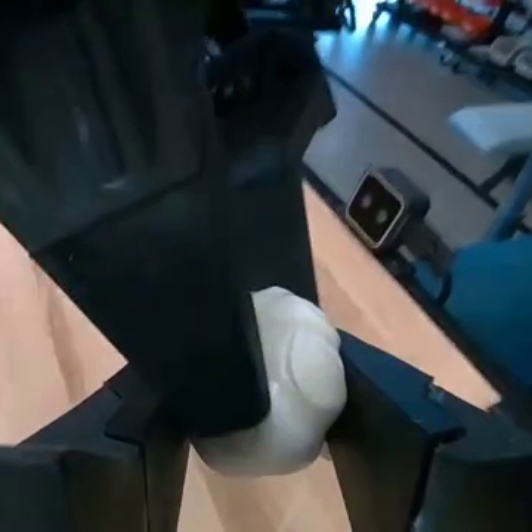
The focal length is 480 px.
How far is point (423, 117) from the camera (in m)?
2.560
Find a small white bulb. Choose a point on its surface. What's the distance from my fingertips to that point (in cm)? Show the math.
Where the fingertips would meet: pixel (255, 354), depth ≈ 11.0 cm
Small white bulb: pixel (284, 387), depth ≈ 7.8 cm
Ahead = object depth - fingertip depth = 7.8 - 11.0 = -3.2 cm
Right of the fingertips ≈ 0.2 cm
Down from the fingertips ≈ 0.0 cm
Straight-line distance = √(ahead² + right² + down²) = √((-3.2)² + 0.2² + 0.0²) = 3.2 cm
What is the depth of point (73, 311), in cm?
27.5
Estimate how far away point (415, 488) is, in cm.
6.3
